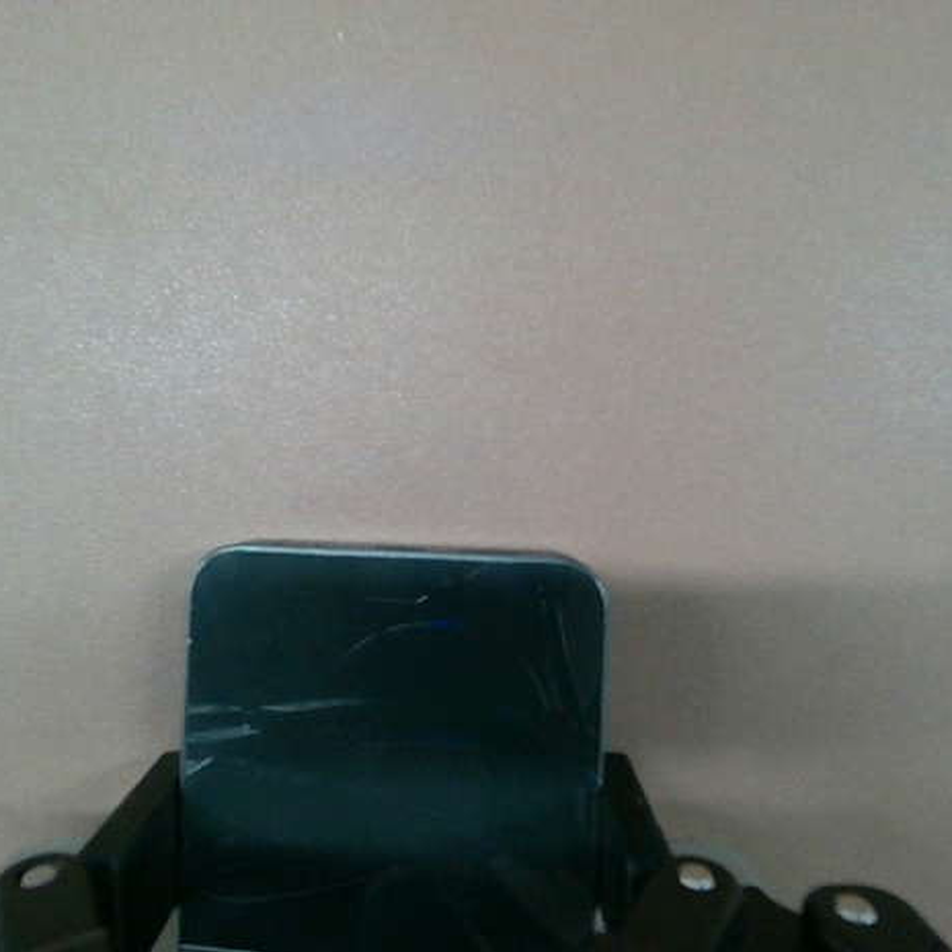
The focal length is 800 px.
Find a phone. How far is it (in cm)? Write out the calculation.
Location: (394, 729)
Opposite edges: (183, 762), (599, 770)
Size in the image = √((599 - 183)² + (770 - 762)²) = 416 px
True size ≈ 7.0 cm
Distance = focal length · true size / size in the image = 800 · 7.0 / 416 = 13.5 cm
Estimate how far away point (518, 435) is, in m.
0.15
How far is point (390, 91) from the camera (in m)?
0.15
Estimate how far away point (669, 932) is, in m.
0.10
